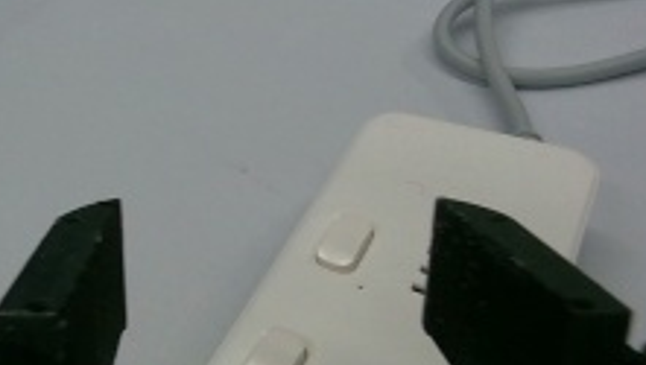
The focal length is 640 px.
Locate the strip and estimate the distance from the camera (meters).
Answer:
[363,337], 0.157 meters

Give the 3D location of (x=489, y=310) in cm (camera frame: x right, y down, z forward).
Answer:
(2.2, 1.7, 8.8)

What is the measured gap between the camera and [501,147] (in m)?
0.20

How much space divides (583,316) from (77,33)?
12.45 inches

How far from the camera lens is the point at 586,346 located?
7.4 cm

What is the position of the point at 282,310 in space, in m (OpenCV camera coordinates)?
(-0.011, 0.033, 0.163)

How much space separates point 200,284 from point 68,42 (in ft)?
0.61

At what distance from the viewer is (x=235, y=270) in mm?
209

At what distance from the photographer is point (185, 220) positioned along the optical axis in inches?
8.90

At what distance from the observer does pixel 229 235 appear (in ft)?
0.72

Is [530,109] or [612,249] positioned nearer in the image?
[612,249]

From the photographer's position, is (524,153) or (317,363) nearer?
(317,363)

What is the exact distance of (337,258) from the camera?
0.569 feet

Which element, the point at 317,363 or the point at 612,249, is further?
the point at 612,249

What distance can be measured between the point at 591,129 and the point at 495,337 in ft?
0.59

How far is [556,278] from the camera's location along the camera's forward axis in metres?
0.08

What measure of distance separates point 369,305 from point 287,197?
0.249 ft

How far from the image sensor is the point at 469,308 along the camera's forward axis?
0.09 metres
